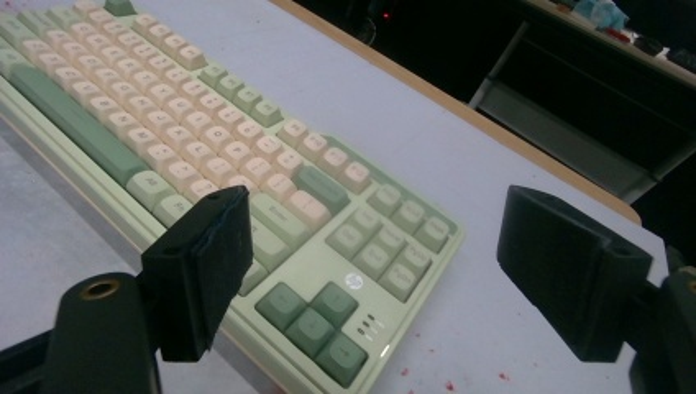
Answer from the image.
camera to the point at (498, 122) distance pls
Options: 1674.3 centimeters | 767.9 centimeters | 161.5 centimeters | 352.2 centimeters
161.5 centimeters
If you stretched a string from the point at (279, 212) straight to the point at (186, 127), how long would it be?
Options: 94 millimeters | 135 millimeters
94 millimeters
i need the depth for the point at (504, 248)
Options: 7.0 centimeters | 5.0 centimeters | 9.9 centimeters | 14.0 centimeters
9.9 centimeters
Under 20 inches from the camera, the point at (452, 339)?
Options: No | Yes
Yes
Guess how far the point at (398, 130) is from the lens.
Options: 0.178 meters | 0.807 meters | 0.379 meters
0.379 meters
